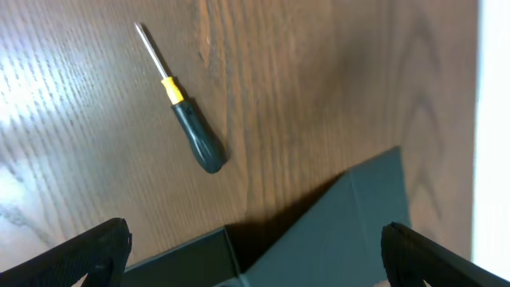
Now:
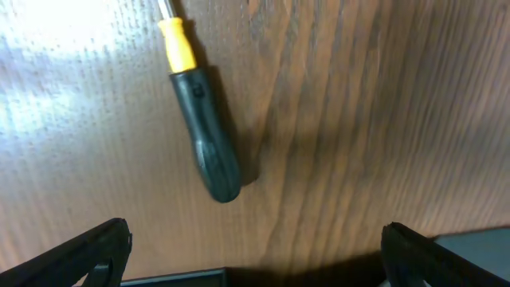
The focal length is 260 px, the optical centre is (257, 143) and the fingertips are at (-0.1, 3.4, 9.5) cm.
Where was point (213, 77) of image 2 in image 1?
[193, 103]
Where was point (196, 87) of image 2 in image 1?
[186, 109]
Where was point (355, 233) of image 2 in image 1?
[298, 179]
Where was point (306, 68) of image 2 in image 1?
[240, 87]
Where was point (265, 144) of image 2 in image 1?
[229, 135]
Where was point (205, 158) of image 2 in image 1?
[199, 146]
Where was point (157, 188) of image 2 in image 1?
[171, 177]
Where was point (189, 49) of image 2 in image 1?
[178, 90]
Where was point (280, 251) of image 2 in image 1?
[256, 204]
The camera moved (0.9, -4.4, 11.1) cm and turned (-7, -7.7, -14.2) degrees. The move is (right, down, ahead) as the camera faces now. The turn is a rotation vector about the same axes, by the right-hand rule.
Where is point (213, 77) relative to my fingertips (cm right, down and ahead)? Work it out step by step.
Same point in image 1: (193, 103)
Lens distortion: small
With the camera's turn undone = (193, 103) rotated by (7, 7.7, 14.2) degrees = (243, 61)
Disparity in x = 243 - 213 = 30 px
Pixels from centre = 243 - 257 = -14 px
Depth = (focal length * move right - pixels from centre * move ahead) / disparity = (260 * 0.9 - (-14) * 11.1) / 30 = (234 - (-155.4)) / 30 = 389.4 / 30 = 13.0 cm
Right of the camera = (x - centre x) * depth / focal length = (213 - 257) * 13.0 / 260 = -2.2 cm
Down from the camera = (y - centre y) * depth / focal length = (77 - 143) * 13.0 / 260 = -3.3 cm
From the fingertips = (right, down, depth) - fingertips = (-2.2, -3.3, 13.0) - (-0.1, 3.4, 9.5) = (-2.1, -6.7, 3.5) cm
Between the fingers? no
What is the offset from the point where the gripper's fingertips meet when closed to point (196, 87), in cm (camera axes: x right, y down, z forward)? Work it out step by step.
Same point in image 1: (186, 109)
Lens distortion: small
With the camera's turn undone = (186, 109) rotated by (7, 7.7, 14.2) degrees = (235, 65)
Disparity in x = 235 - 196 = 39 px
Pixels from centre = 235 - 257 = -22 px
Depth = (focal length * move right - pixels from centre * move ahead) / disparity = (260 * 0.9 - (-22) * 11.1) / 39 = (234 - (-244.2)) / 39 = 478.2 / 39 = 12.3 cm
Right of the camera = (x - centre x) * depth / focal length = (196 - 257) * 12.3 / 260 = -2.9 cm
Down from the camera = (y - centre y) * depth / focal length = (87 - 143) * 12.3 / 260 = -2.6 cm
From the fingertips = (right, down, depth) - fingertips = (-2.9, -2.6, 12.3) - (-0.1, 3.4, 9.5) = (-2.8, -6.0, 2.8) cm
Between the fingers? no
